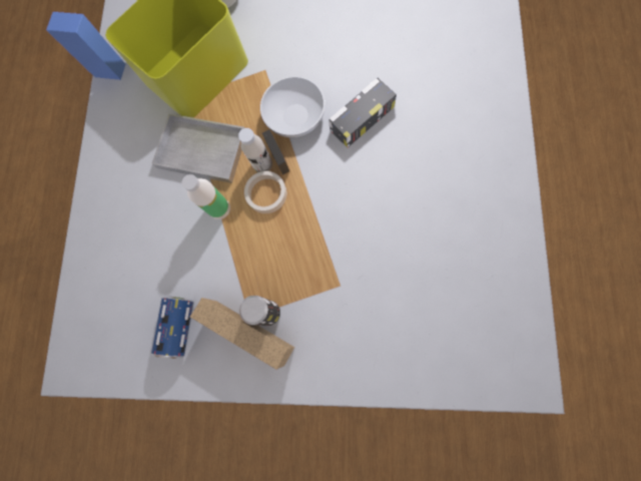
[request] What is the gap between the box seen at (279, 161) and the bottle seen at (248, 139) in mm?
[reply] About 7 millimeters.
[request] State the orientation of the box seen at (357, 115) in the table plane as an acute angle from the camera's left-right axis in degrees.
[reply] About 42 degrees.
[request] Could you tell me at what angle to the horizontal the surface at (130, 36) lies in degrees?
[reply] About 90 degrees.
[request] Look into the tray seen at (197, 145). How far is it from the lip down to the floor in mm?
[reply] About 22 millimeters.
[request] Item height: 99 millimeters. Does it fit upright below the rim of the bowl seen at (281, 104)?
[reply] Nope.
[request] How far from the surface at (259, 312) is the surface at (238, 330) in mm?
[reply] About 76 millimeters.
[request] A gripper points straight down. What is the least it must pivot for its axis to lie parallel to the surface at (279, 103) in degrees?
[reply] About 60 degrees.
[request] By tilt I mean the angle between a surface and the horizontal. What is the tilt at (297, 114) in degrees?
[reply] About 0 degrees.
